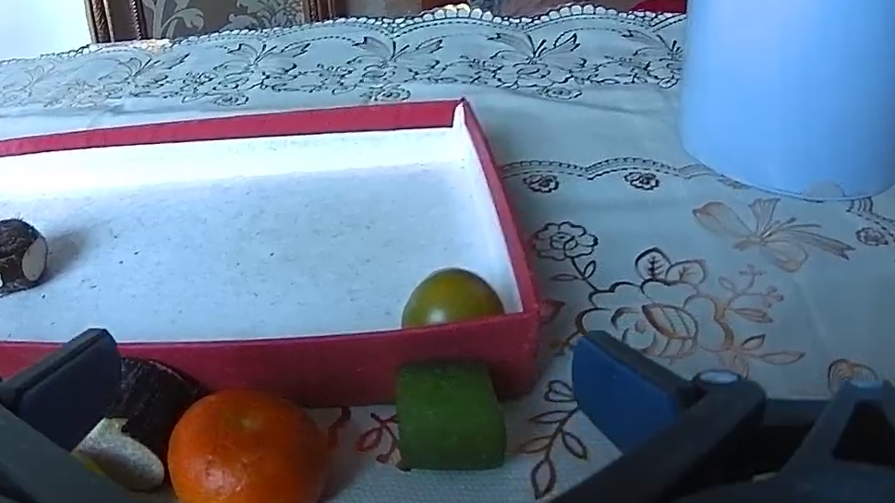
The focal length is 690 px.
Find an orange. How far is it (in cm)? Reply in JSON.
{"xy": [246, 455], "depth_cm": 16.7}
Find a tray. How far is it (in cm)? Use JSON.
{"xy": [240, 251], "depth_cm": 31.0}
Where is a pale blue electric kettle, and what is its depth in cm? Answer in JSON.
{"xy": [810, 39], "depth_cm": 28.1}
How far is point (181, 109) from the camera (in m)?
0.50
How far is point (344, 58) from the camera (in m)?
0.60
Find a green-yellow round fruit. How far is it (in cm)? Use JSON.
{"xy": [446, 297], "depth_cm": 21.7}
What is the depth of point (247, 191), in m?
0.36
